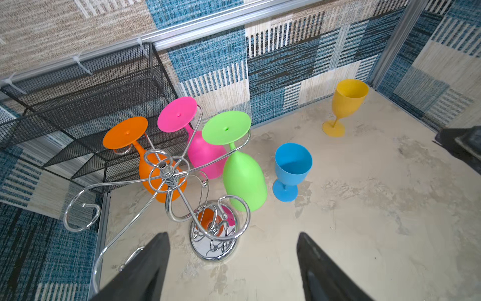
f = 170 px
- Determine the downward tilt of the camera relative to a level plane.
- About 54 degrees.
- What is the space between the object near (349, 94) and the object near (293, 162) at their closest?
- About 202 mm.
